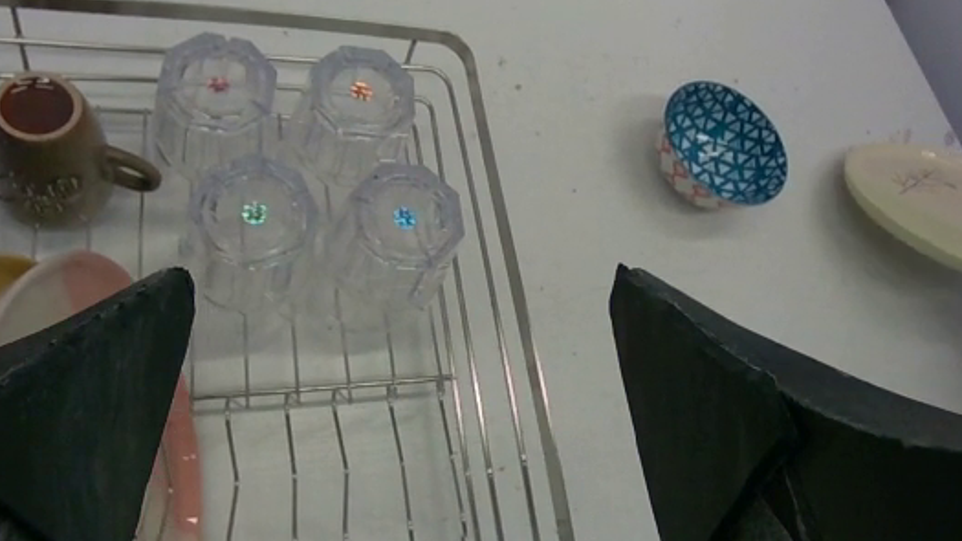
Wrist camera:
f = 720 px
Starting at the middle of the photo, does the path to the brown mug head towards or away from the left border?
towards
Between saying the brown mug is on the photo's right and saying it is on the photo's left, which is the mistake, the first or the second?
the first
